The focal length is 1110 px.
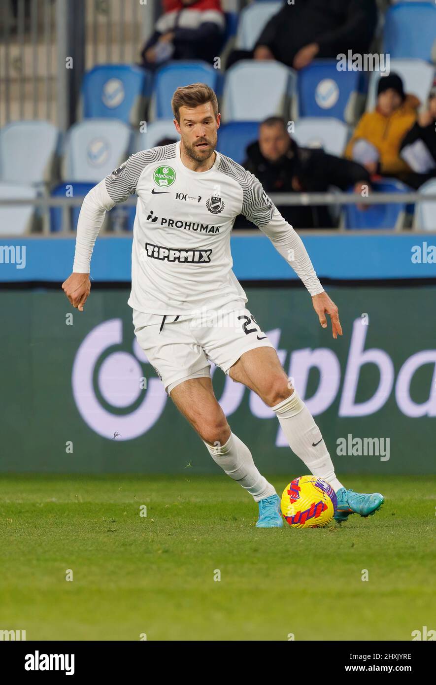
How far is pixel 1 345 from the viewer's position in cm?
946

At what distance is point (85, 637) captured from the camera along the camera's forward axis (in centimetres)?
354

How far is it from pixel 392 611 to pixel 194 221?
2.73 metres

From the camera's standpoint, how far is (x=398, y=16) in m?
12.7

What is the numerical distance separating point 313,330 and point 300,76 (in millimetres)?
4275

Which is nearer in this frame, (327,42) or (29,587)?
(29,587)

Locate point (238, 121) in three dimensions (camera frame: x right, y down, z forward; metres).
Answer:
(0.22, -2.32, 11.69)

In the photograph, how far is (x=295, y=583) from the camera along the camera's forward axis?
434 cm

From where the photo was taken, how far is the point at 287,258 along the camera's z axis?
6.34 m

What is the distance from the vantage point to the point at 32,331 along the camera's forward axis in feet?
31.0

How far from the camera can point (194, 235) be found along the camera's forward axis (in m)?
6.04

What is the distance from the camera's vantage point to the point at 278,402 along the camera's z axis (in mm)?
5887

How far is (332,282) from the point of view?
9.20 metres

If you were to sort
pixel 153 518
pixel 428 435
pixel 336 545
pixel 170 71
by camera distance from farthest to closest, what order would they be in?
1. pixel 170 71
2. pixel 428 435
3. pixel 153 518
4. pixel 336 545

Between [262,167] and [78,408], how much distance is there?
9.05 ft

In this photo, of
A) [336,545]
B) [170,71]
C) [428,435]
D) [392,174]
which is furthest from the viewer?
[170,71]

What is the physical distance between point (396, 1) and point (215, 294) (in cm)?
820

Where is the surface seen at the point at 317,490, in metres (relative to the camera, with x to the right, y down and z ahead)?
(0.52, 0.77, 5.84)

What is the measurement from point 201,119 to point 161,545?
2.21 meters

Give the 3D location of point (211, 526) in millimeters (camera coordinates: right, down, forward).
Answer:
(-39, 1040, 6293)

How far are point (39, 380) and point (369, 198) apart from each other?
10.3ft

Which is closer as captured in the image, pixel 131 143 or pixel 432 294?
pixel 432 294

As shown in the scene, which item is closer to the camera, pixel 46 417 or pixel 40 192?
pixel 46 417
